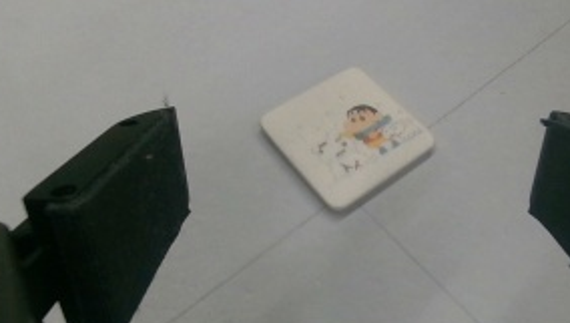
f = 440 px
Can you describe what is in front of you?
A light grey surface crossed by thin dark lines fills the view, and a pale, rounded square object rests on it. Dark gripper jaws appear at the left and right edges, on either side of the object.

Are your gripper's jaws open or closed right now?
Your gripper's jaws are open, with a wide gap between them.

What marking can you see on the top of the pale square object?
It has a printed cartoon figure with dark hair, along with some small marks around it.

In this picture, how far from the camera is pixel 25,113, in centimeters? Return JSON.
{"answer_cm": 21.1}

